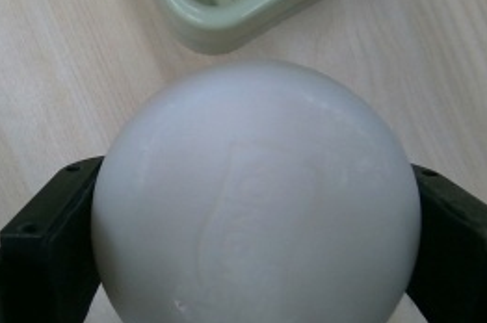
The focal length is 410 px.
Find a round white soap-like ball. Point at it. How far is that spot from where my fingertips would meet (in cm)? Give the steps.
Where the fingertips would meet: at (235, 175), depth ≈ 11.2 cm
Round white soap-like ball: at (257, 208), depth ≈ 6.8 cm
Ahead = object depth - fingertip depth = 6.8 - 11.2 = -4.4 cm
Right of the fingertips ≈ 0.0 cm
Down from the fingertips ≈ 0.3 cm
Distance = sqrt(ahead^2 + right^2 + down^2) = sqrt((-4.4)^2 + 0.0^2 + 0.3^2) = 4.4 cm
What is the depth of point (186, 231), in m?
0.070
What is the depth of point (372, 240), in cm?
7.0
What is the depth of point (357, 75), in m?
0.171
